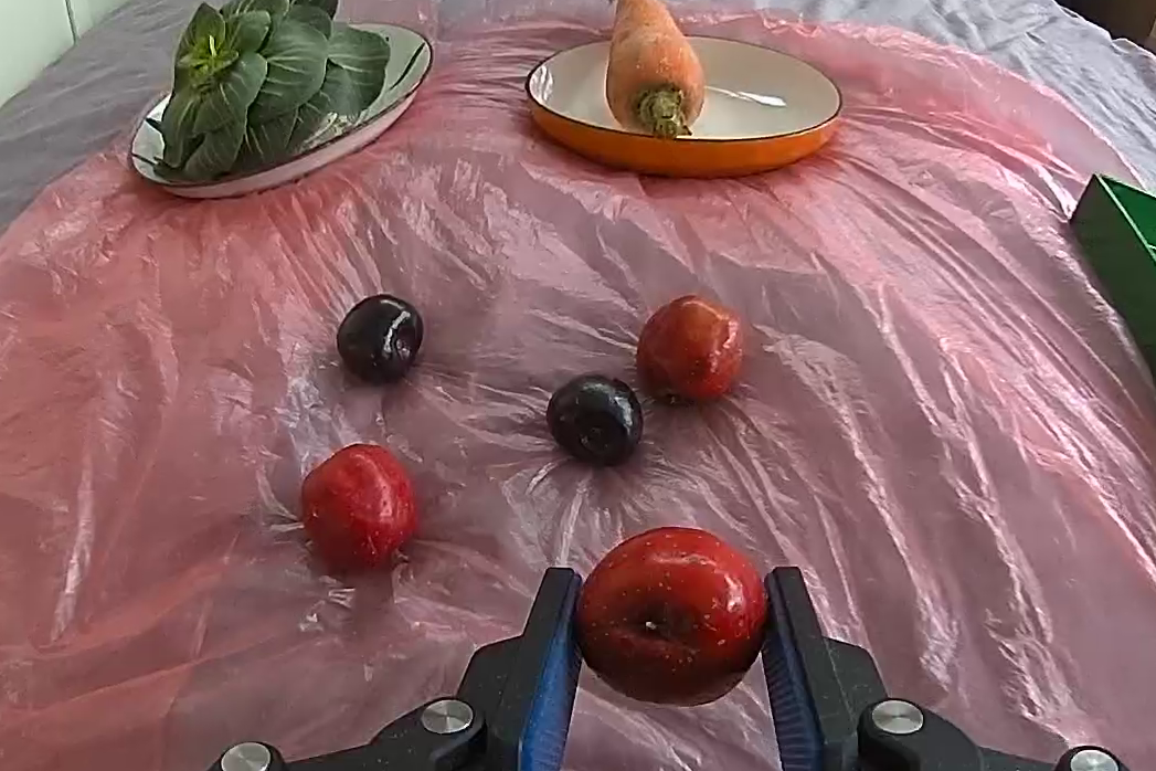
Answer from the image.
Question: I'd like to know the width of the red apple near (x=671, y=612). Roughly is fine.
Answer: 3 centimeters

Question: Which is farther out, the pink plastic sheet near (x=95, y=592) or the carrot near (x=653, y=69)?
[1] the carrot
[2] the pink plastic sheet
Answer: 1

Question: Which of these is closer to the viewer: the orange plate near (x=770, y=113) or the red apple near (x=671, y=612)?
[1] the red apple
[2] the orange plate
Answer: 1

